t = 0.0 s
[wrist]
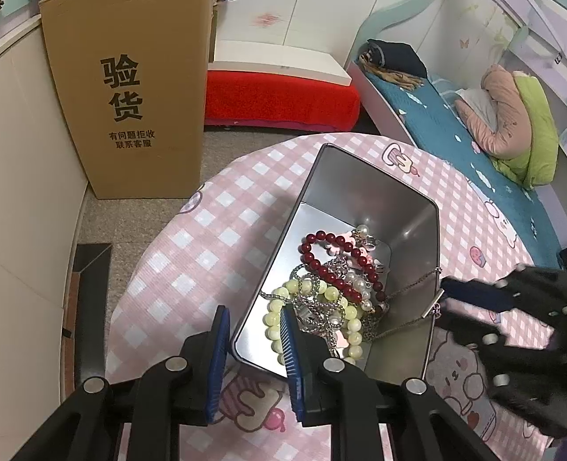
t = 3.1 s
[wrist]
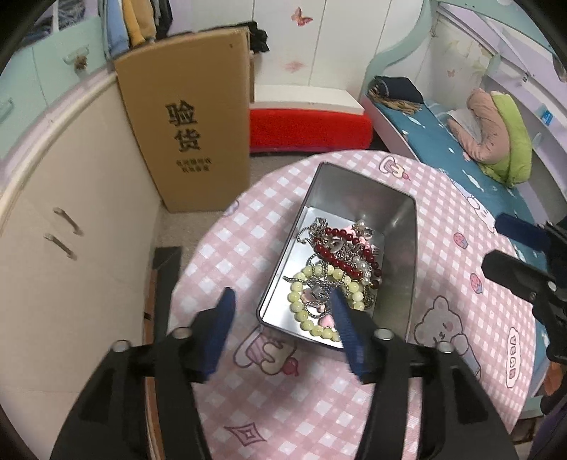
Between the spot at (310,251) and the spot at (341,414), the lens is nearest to the spot at (341,414).
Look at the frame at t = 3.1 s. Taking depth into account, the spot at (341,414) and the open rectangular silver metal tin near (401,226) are 18.1 centimeters apart.
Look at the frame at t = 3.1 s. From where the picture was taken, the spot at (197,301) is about 17.7 centimeters away.
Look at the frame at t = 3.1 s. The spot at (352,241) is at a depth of 21.0 centimeters.
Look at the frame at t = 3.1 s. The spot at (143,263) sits 79.9 centimeters from the camera.
